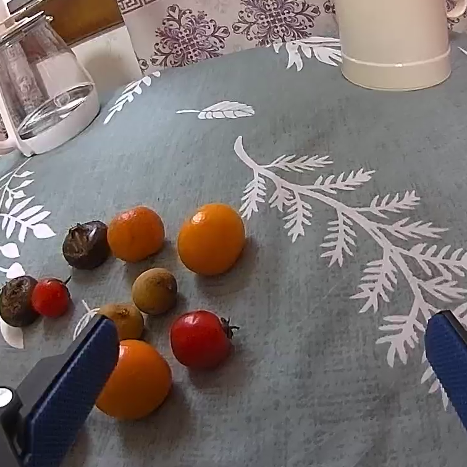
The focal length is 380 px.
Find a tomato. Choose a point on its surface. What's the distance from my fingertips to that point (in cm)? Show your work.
Where the fingertips would meet: at (274, 312), depth ~ 12.9 cm
Tomato: at (199, 338), depth ~ 17.0 cm
Forward = object depth - fingertip depth = 17.0 - 12.9 = 4.1 cm
Right of the fingertips ~ -3.5 cm
Down from the fingertips ~ 2.5 cm
Straight-line distance = sqrt(forward**2 + right**2 + down**2) = sqrt(4.1**2 + (-3.5)**2 + 2.5**2) = 5.9 cm
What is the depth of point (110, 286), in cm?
24.1
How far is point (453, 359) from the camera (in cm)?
8.9
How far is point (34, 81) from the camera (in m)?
0.458
